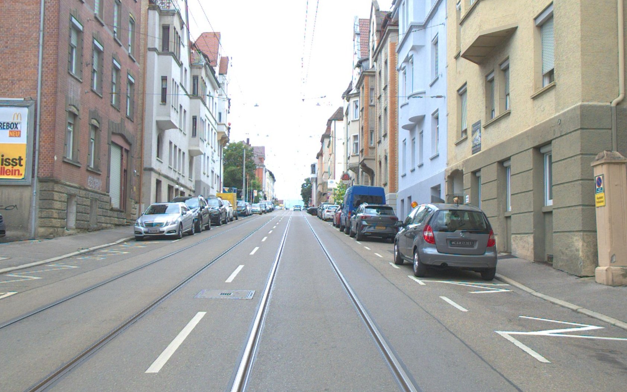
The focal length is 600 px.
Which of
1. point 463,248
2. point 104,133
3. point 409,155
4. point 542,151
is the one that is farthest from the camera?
point 409,155

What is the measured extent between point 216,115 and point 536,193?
54198 mm

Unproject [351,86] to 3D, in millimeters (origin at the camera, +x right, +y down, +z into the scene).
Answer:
(4482, -12452, 71655)

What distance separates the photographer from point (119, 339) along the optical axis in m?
6.63

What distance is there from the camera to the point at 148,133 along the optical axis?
1458 inches

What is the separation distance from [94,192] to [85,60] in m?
5.28

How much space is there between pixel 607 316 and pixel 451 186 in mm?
15324

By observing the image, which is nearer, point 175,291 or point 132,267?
point 175,291

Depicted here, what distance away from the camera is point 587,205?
507 inches

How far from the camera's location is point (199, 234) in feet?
89.8

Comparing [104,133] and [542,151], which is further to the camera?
[104,133]

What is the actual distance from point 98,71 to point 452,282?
805 inches

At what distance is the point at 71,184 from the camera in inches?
913

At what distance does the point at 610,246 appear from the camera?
11836 millimetres

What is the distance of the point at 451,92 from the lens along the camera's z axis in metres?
24.4

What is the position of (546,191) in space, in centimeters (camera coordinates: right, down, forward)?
(599, -11, 1548)

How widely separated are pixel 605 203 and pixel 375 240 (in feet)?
49.0

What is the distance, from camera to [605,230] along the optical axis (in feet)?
39.6

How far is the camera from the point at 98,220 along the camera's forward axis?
87.1 ft

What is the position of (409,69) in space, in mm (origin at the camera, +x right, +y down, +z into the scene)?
(4993, -6240, 31177)

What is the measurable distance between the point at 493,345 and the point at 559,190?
8354 millimetres

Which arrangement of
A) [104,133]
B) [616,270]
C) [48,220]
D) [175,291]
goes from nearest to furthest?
[175,291] → [616,270] → [48,220] → [104,133]

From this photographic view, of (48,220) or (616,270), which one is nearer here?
(616,270)
